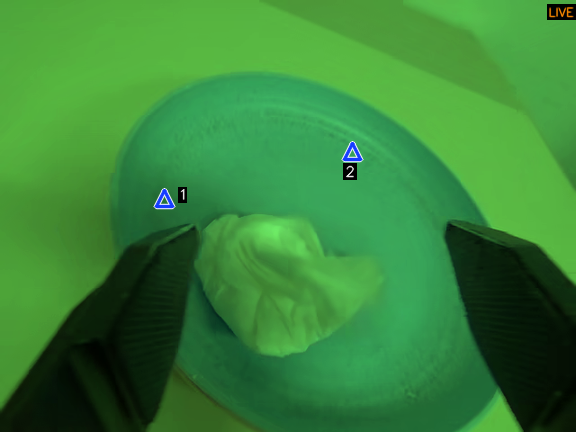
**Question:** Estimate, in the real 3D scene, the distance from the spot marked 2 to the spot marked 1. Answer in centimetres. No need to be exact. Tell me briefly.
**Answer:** Going straight from the spot marked 2 to the spot marked 1 covers 14 centimetres.

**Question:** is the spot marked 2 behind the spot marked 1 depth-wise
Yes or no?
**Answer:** yes

